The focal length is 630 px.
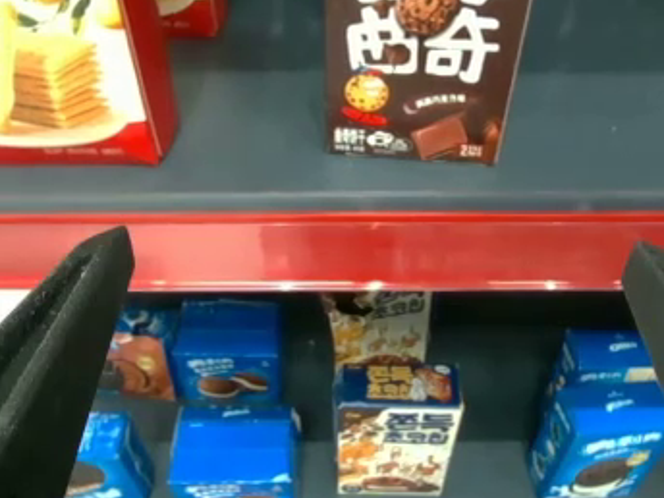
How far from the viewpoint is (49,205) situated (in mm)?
305

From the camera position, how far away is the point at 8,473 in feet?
0.25

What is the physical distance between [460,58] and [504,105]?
0.103 ft

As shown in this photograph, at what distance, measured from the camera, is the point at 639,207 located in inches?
11.84

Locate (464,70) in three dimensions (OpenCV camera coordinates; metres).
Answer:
(0.057, -0.078, 0.288)

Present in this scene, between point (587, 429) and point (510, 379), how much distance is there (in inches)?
6.62

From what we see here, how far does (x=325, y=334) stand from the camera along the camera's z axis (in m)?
0.71

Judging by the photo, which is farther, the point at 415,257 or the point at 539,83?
the point at 539,83

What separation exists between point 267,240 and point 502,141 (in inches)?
5.24

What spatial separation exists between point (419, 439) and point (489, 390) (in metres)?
0.17

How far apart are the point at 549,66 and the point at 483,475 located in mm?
395

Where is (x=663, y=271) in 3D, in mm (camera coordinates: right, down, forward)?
(59, 4, 116)

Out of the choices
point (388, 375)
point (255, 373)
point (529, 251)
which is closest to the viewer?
point (529, 251)

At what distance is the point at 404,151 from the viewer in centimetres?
32.0

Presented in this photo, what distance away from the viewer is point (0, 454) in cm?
7.6

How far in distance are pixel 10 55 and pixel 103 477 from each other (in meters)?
0.42

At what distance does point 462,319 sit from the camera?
2.417ft

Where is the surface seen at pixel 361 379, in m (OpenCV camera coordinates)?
(0.023, 0.107, 0.519)

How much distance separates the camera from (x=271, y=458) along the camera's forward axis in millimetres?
549

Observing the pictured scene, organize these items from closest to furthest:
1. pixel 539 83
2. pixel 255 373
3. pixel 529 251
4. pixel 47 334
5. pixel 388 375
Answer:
pixel 47 334, pixel 529 251, pixel 539 83, pixel 388 375, pixel 255 373

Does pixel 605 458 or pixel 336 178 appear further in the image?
pixel 605 458

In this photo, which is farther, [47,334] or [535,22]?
[535,22]

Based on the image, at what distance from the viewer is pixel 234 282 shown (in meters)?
0.31
